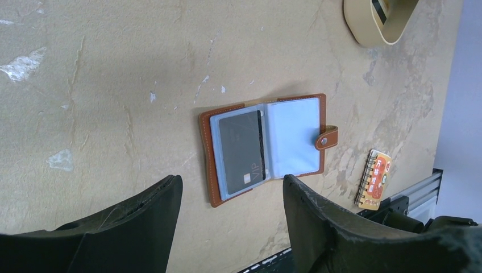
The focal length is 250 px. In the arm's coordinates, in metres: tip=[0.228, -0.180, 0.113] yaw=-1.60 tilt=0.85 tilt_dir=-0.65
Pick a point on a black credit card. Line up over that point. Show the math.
Black credit card: at (240, 127)
Spot straight below the gripper: (175, 149)
Offset right in the picture: about 0.067 m
Offset up in the picture: about 0.018 m
Picture right, in the arm's axes = (cos(yaw), sin(yaw)) = (cos(-1.60), sin(-1.60)) = (-0.029, -1.000)
Picture up, in the arm's axes = (-sin(yaw), cos(yaw)) = (1.000, -0.029)
Move = offset right * picture right + offset up * picture up = 0.067 * (-0.029, -1.000) + 0.018 * (1.000, -0.029) = (0.016, -0.068) m
Goal = tip + move = (0.228, -0.180) + (0.016, -0.068) = (0.244, -0.248) m
Length of the move = sqrt(0.016^2 + (-0.068)^2) = 0.070 m
Lined up before moving (within 0.02 m)? 0.070 >= 0.02, so no
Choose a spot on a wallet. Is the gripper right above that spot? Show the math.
Wallet: at (268, 137)
Spot straight below the gripper: (175, 149)
Offset right in the picture: about 0.106 m
Offset up in the picture: about 0.004 m
Picture right, in the arm's axes = (cos(yaw), sin(yaw)) = (cos(-1.60), sin(-1.60)) = (-0.029, -1.000)
Picture up, in the arm's axes = (-sin(yaw), cos(yaw)) = (1.000, -0.029)
Move = offset right * picture right + offset up * picture up = 0.106 * (-0.029, -1.000) + 0.004 * (1.000, -0.029) = (0.001, -0.106) m
Goal = tip + move = (0.228, -0.180) + (0.001, -0.106) = (0.229, -0.286) m
Length of the move = sqrt(0.001^2 + (-0.106)^2) = 0.106 m
Lined up (within 0.02 m)? 0.106 >= 0.02, so no
